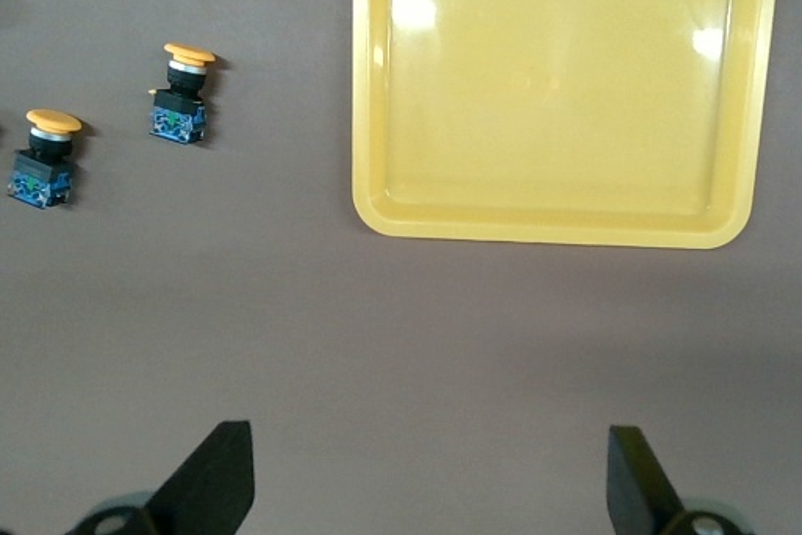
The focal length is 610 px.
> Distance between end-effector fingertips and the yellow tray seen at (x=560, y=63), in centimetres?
Around 40.5 centimetres, I'd say.
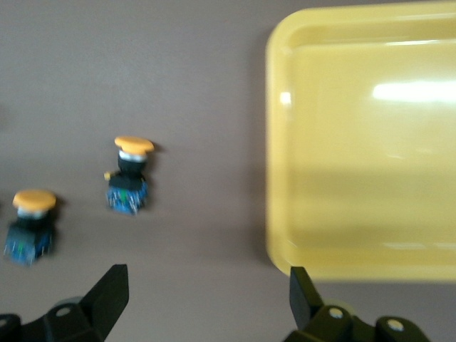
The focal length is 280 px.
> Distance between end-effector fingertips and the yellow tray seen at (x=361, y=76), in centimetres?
Around 24.4 centimetres, I'd say.
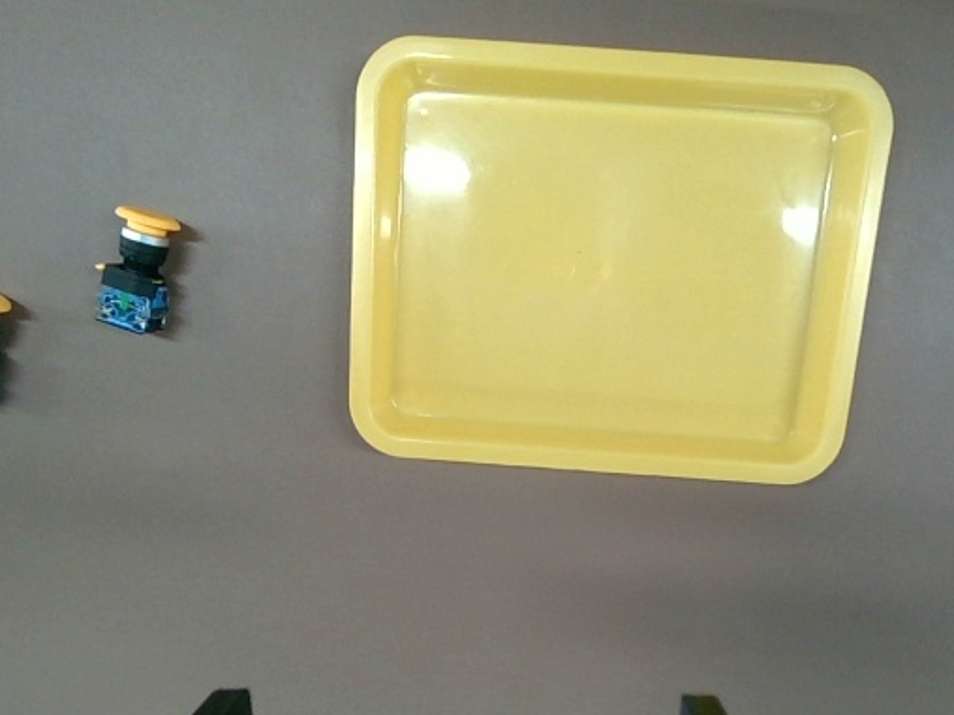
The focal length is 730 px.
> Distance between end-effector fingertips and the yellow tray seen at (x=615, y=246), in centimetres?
Around 38.7 centimetres, I'd say.
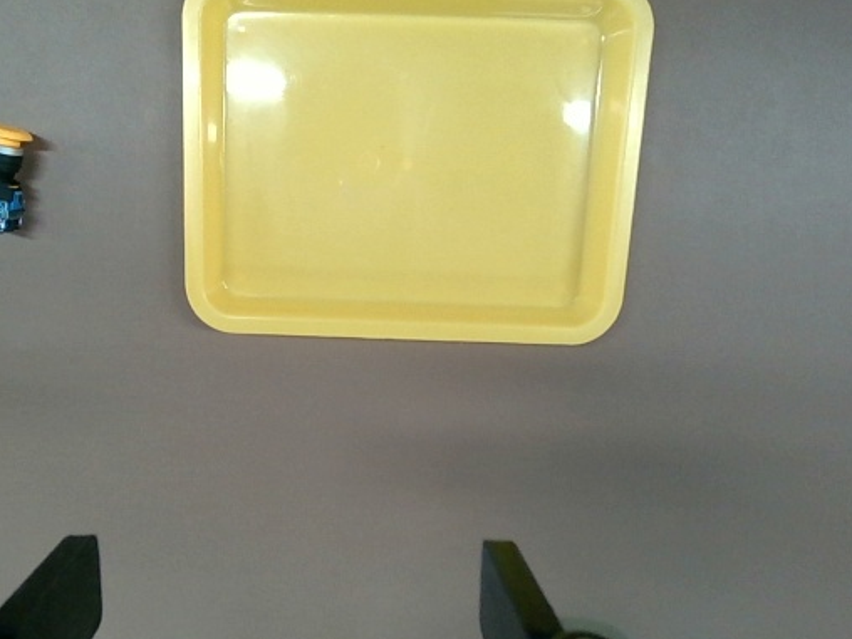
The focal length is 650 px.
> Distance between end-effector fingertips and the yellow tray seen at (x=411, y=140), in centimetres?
Around 39.3 centimetres, I'd say.
